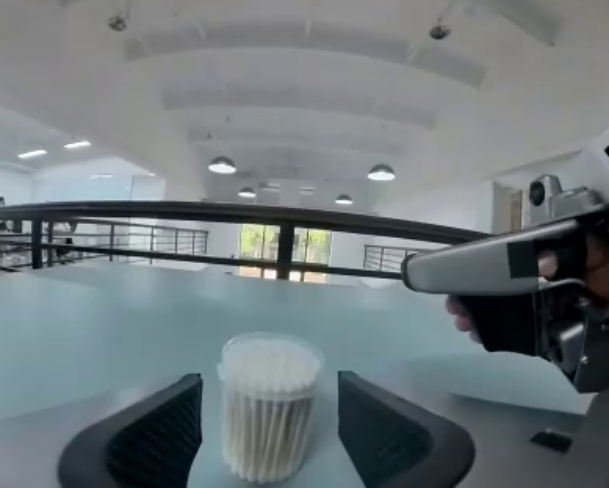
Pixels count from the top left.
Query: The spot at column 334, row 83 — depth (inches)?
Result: Around 144.0in
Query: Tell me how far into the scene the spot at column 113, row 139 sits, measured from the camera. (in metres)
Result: Around 2.946m
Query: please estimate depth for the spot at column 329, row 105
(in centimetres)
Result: Around 418.4cm
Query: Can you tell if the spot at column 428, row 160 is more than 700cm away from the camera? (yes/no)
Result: No
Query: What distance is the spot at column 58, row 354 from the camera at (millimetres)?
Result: Around 169mm
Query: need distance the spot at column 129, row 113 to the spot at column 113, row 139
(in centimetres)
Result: Around 57.5cm
